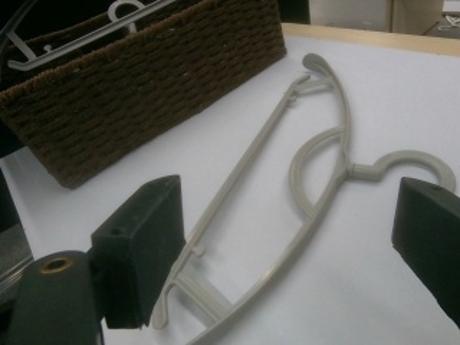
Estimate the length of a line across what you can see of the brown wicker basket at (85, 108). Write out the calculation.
Physical size: about 37.3 cm
Edges: (9, 126), (284, 50)
Apparent size = sqrt((284 - 9)^2 + (126 - 50)^2) = 285 px
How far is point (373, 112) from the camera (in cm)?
34.4
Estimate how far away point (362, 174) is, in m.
0.275
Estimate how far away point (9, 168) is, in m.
0.433
